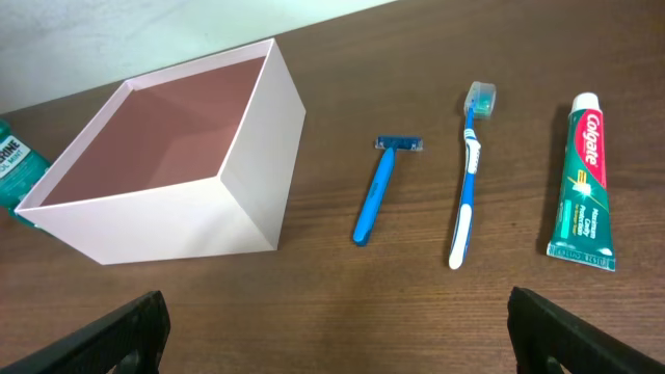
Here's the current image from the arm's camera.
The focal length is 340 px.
**Question:** The toothpaste tube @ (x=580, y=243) is on the left or the right of the end effector?
[A] right [B] left
**Answer:** A

**Question:** In gripper-forward terms, how far away is the toothpaste tube from the tips?
[A] 17 cm [B] 10 cm
**Answer:** B

